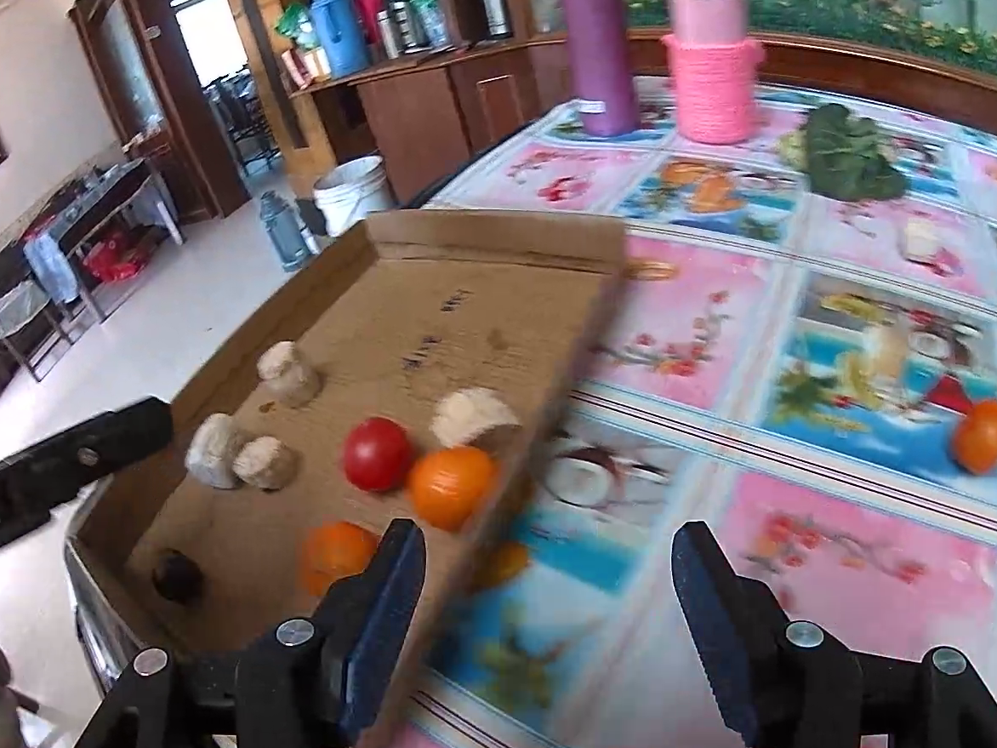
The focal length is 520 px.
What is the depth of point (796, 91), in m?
0.485
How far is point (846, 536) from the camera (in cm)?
17.1
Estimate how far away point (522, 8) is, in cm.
120.4
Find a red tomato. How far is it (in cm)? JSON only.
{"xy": [378, 453], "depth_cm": 20.6}
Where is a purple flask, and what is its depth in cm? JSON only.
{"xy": [597, 32], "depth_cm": 41.1}
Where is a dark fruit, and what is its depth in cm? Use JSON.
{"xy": [178, 574], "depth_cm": 18.6}
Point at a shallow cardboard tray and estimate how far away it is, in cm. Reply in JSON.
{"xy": [504, 249], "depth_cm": 32.8}
